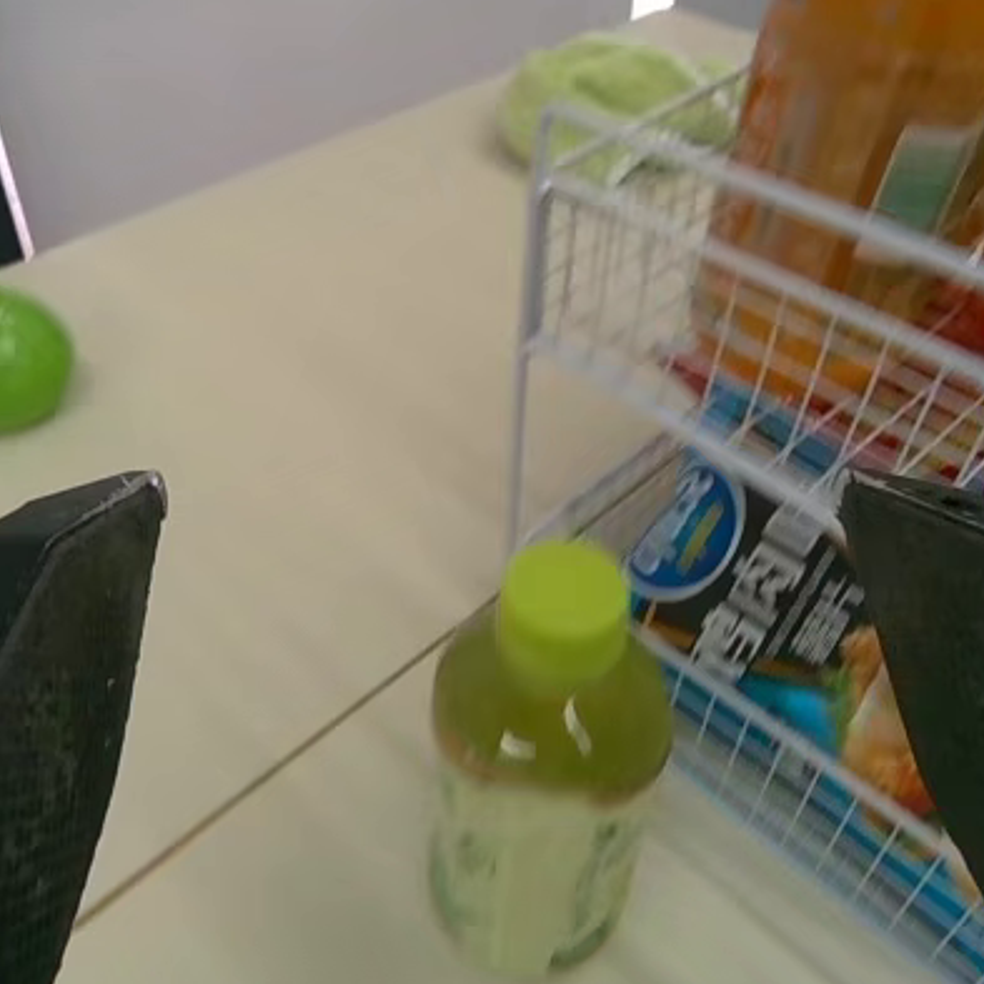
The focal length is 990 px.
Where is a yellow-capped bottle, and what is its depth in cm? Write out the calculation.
Position in the image: (552, 707)
Endpoints: (440, 758), (663, 761)
Size in pixels = sqrt((663 - 440)**2 + (761 - 758)**2) = 223 px
Actual size ~ 5.5 cm
Depth = focal length * actual size / size in pixels = 990 * 5.5 / 223 = 24.4 cm
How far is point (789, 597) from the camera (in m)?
0.31
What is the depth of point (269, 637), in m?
0.40
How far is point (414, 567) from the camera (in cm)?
42.2
